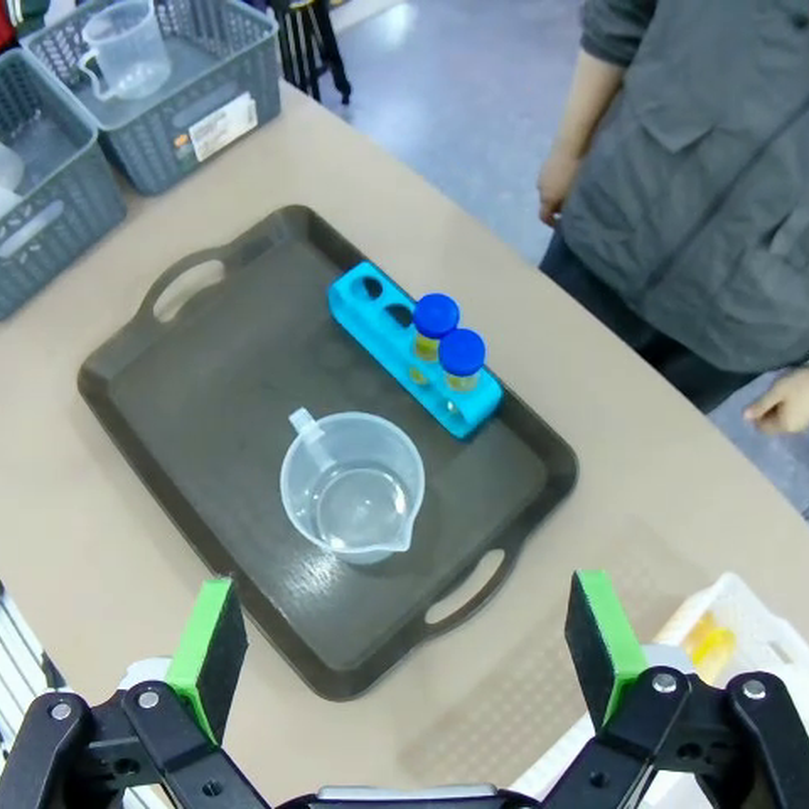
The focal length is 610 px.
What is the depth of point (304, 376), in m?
0.548
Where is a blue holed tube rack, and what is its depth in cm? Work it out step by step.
Pixel: (371, 307)
Edges: (342, 274), (486, 418)
Size in pixels = sqrt((486 - 342)^2 + (418 - 274)^2) = 204 px
Real size ≈ 17.6 cm
Distance = focal length * real size / size in pixels = 610 * 17.6 / 204 = 52.6 cm
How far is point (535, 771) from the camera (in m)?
0.424
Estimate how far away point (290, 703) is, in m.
0.456
